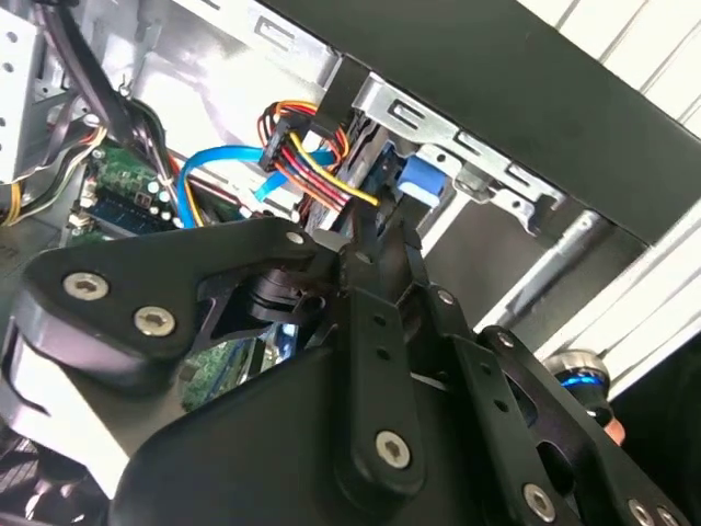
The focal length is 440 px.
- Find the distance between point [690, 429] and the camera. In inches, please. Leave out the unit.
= 22.6
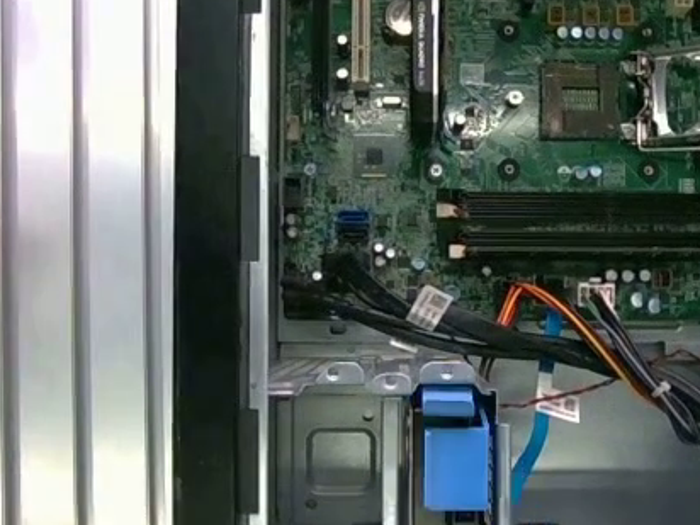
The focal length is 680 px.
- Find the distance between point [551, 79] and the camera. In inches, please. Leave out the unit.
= 14.1
